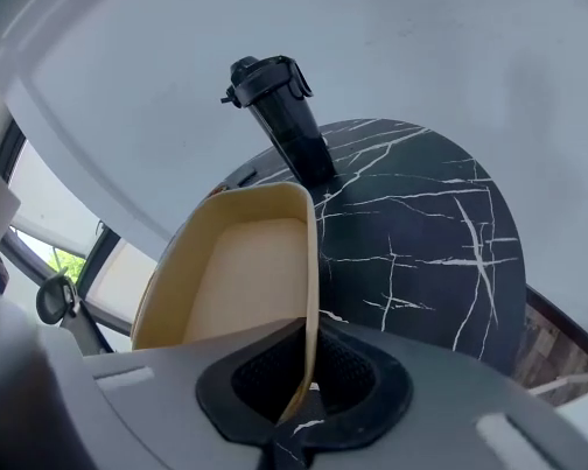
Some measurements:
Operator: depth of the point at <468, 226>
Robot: 124 mm
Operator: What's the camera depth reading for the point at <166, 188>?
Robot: 571 mm
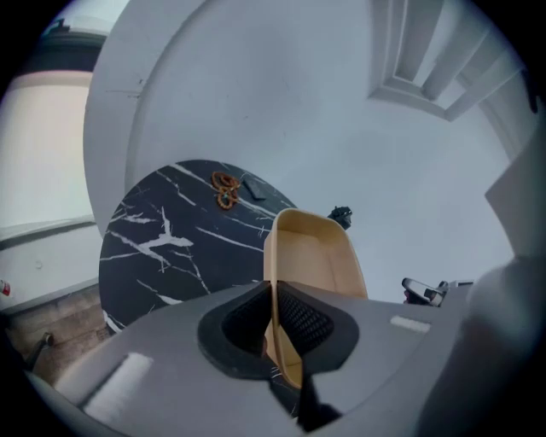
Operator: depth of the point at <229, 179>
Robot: 417 mm
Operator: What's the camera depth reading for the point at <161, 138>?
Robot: 248 mm
